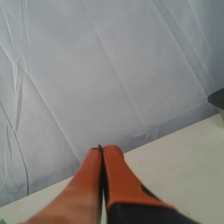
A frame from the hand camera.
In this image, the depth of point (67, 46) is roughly 26.4 inches.
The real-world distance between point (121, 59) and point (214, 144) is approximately 13.4 inches.
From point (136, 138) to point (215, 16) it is 16.9 inches.
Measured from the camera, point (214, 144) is 21.9 inches away.
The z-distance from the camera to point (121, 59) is 27.1 inches.
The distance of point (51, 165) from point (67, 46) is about 15.5 inches.
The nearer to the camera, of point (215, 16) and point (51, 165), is point (215, 16).
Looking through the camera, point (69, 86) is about 27.7 inches away.
